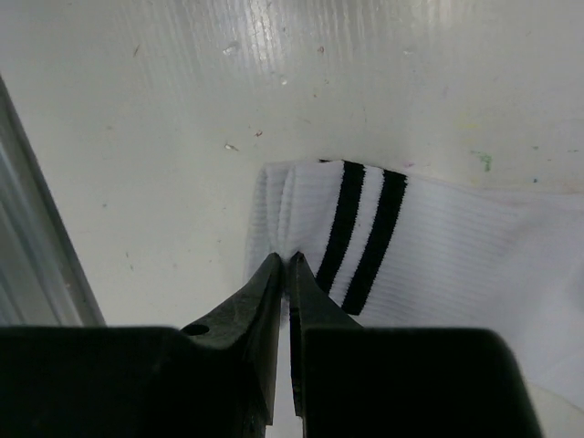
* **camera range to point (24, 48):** 16.6cm
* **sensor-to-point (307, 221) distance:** 15.0cm
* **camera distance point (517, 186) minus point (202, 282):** -4.8cm
